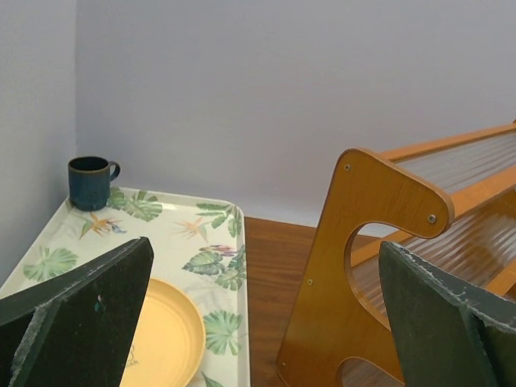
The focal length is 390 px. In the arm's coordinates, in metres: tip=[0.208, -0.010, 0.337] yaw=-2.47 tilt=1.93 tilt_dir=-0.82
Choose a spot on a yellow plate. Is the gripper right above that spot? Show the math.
Yellow plate: pixel (168, 348)
Going straight down, the gripper lands: below the image
Gap right in the image ≈ -0.066 m
Gap up in the image ≈ 0.205 m
Image right, in the arm's axes = (cos(yaw), sin(yaw)) = (cos(-2.47), sin(-2.47)) = (-0.783, -0.622)
Image up, in the arm's axes = (-sin(yaw), cos(yaw)) = (0.622, -0.783)
Move = gap right × image right + gap up × image up = -0.066 × (-0.783, -0.622) + 0.205 × (0.622, -0.783) = (0.179, -0.119) m
Target = tip + move = (0.208, -0.010) + (0.179, -0.119) = (0.387, -0.129) m
Distance to move = √(0.179² + (-0.119)²) = 0.215 m
Lined up (within 0.02 m)? 0.215 ≥ 0.02, so no
